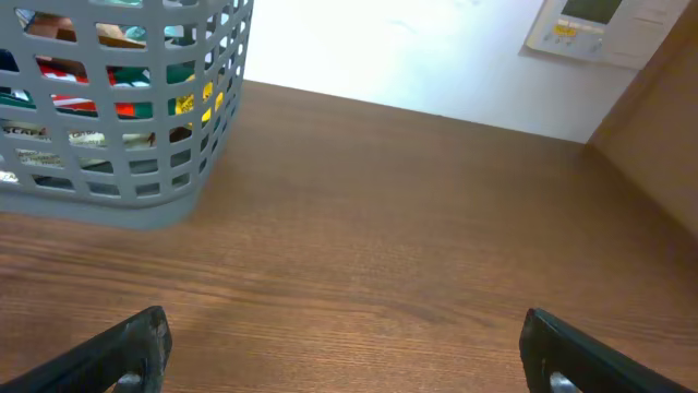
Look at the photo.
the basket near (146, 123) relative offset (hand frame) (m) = left 0.130; up 0.019; forward 0.154
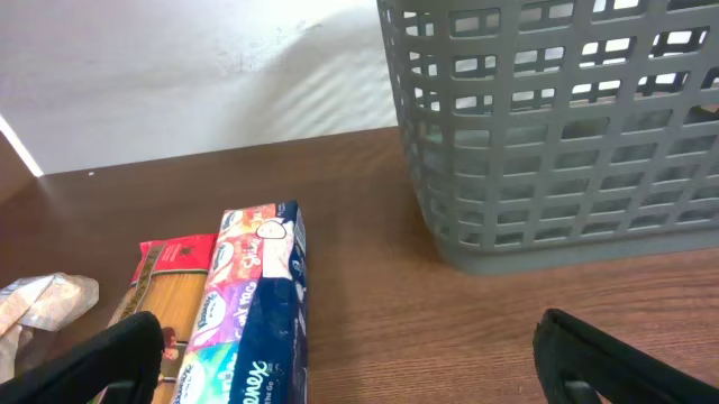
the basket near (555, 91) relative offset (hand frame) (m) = right 0.110; up 0.039; forward 0.140
